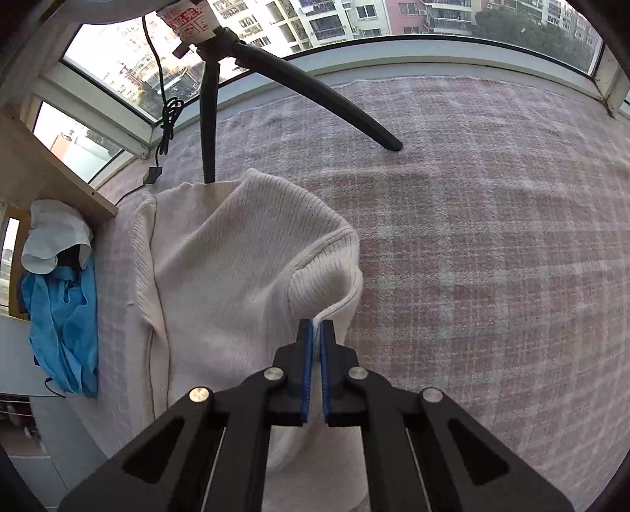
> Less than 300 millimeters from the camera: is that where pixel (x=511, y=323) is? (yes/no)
Yes.
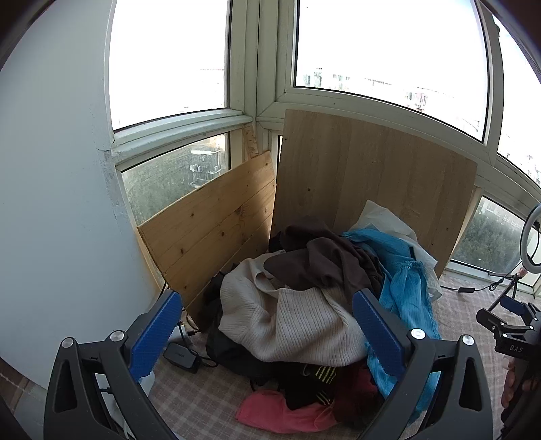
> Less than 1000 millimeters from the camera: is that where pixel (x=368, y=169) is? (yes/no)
Yes.
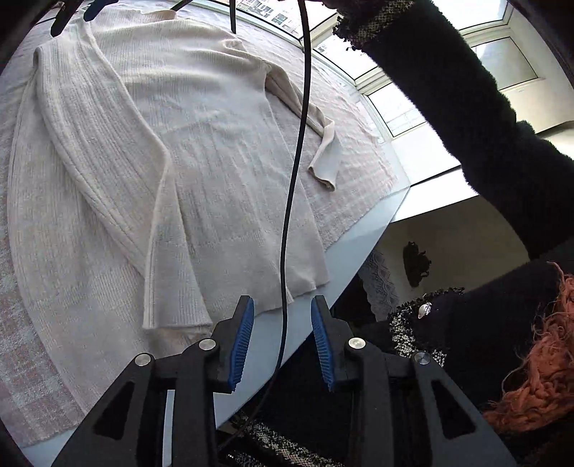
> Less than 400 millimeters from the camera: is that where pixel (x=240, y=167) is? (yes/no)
Yes.
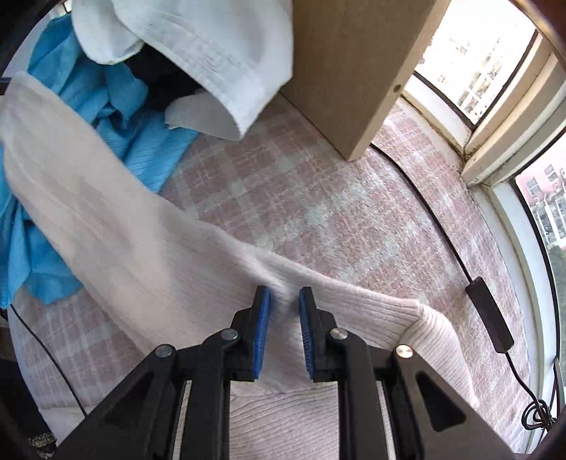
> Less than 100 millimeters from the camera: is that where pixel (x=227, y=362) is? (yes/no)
Yes.
